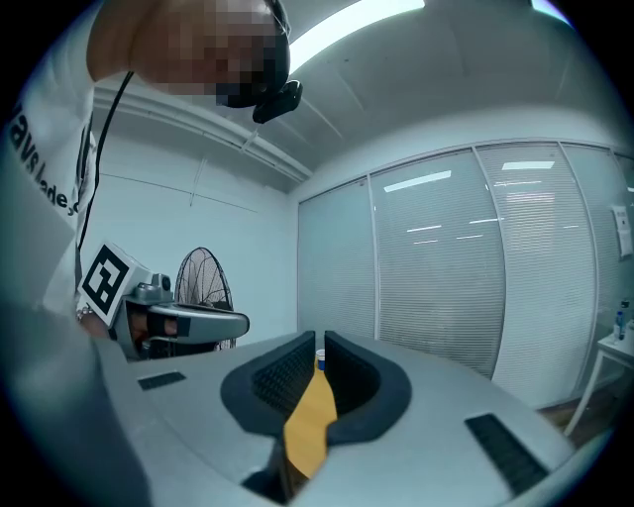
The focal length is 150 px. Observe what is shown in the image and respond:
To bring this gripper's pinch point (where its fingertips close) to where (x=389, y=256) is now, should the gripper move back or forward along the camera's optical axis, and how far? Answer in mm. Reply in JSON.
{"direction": "forward", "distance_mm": 1222}

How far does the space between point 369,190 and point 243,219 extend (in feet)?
5.117

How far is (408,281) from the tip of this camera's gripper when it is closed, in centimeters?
136.4

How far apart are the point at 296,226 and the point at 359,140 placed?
1485 millimetres

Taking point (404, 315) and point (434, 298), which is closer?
point (434, 298)

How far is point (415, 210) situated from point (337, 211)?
0.874 m

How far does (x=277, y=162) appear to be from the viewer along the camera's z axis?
5.886 feet

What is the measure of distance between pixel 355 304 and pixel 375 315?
0.243 meters

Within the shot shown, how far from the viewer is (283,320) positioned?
1936 mm

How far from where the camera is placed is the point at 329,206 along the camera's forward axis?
1848 millimetres

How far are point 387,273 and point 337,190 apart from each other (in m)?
1.178

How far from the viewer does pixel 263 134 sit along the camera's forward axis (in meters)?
1.856

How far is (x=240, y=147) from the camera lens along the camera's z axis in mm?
1408

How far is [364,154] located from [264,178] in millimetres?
1462

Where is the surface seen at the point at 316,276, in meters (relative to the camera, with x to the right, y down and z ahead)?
(-0.027, 0.262, 1.852)

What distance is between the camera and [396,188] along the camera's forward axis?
1332mm

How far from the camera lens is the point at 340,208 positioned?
1.743 metres

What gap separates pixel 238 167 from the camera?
1.767m

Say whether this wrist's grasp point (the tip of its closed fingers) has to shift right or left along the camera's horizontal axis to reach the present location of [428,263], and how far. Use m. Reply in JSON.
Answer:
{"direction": "right", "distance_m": 0.938}

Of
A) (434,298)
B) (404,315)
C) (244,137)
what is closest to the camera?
(434,298)

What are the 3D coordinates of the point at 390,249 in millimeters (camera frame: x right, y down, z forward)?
(679, -64, 1329)

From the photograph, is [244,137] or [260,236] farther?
[260,236]

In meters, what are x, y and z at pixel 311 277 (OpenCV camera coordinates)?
(-0.092, 0.283, 1.903)

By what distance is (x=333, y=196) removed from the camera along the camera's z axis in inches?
71.79

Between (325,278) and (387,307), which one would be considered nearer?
(387,307)

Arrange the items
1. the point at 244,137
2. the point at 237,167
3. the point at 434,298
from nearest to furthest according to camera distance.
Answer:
the point at 434,298 < the point at 244,137 < the point at 237,167

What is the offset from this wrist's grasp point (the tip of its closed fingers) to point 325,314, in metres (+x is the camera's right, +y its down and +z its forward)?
(0.087, 0.643, 1.599)
